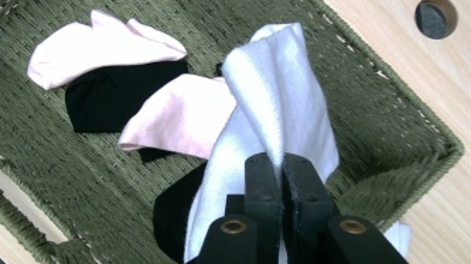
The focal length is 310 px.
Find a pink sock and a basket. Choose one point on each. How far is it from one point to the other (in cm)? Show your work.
Pink sock: pixel (105, 48), depth: about 30.0 cm
Basket: pixel (389, 139), depth: about 27.5 cm
Difference across the image: about 28.2 cm
Depth difference = 30.0 - 27.5 = 2.5 cm
Total distance = sqrt(difference across the image^2 + depth difference^2) = sqrt(28.2^2 + 2.5^2) = 28.3 cm
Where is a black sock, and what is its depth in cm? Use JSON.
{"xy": [111, 93], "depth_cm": 30.6}
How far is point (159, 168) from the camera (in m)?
0.318
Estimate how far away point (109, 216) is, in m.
0.315
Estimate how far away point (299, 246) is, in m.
0.079
